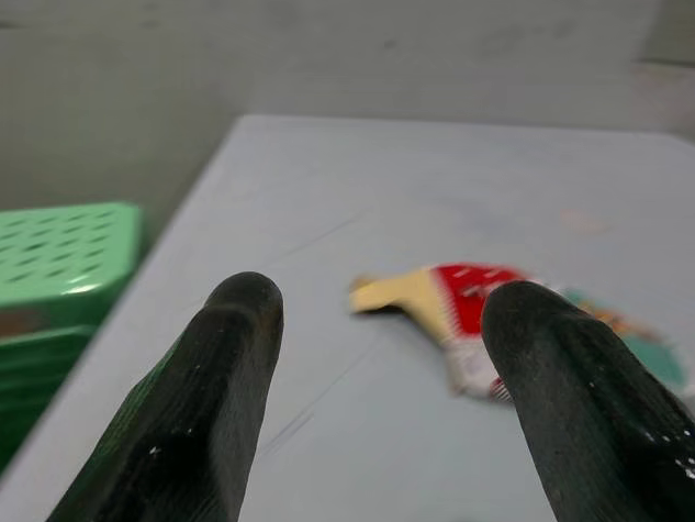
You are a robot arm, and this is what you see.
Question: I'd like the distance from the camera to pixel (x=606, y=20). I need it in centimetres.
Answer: 84.2

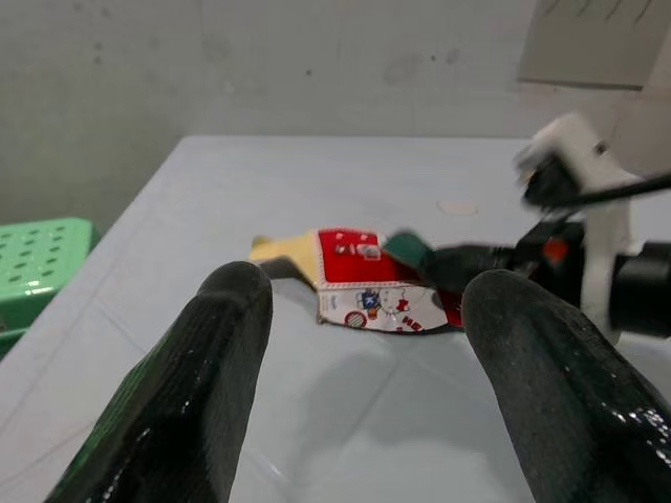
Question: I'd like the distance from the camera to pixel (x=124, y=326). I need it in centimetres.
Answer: 28.7

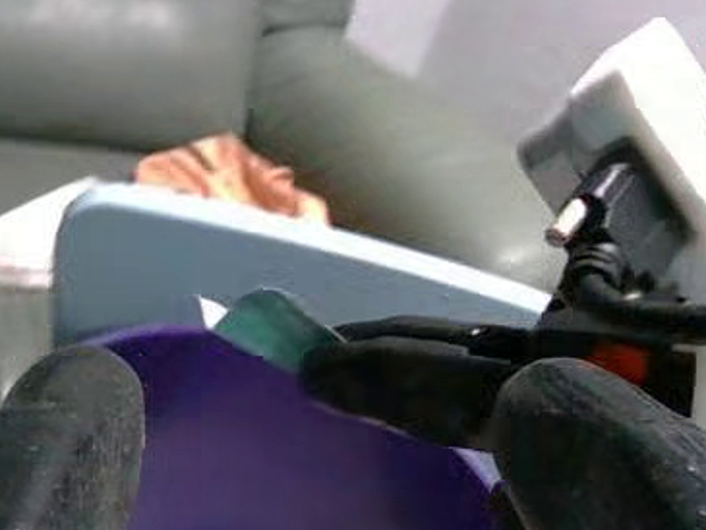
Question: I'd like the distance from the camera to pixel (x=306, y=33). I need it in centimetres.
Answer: 110.8

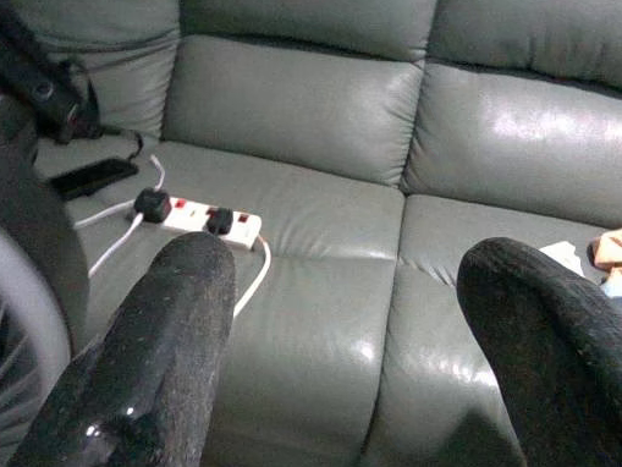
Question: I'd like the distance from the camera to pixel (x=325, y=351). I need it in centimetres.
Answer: 61.2

